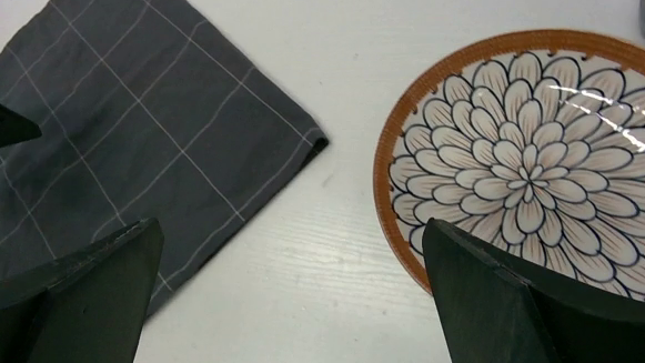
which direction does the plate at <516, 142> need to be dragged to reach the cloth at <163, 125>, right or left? Left
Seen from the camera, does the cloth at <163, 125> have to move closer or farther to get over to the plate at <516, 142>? Closer
